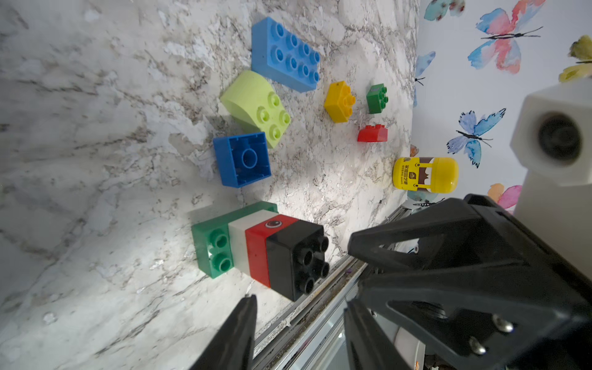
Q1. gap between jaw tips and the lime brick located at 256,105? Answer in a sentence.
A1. It's 127 millimeters.

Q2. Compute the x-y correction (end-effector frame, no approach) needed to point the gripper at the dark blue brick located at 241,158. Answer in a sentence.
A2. Move 40 millimeters to the left and 40 millimeters up to align with the dark blue brick located at 241,158.

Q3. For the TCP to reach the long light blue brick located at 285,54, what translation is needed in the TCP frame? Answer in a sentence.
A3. 11 millimeters to the left, 102 millimeters up and 130 millimeters forward to get there.

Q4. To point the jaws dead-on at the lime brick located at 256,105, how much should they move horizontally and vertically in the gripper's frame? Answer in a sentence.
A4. The alignment correction needed for the lime brick located at 256,105 in the gripper's frame is 31 millimeters to the left and 70 millimeters up.

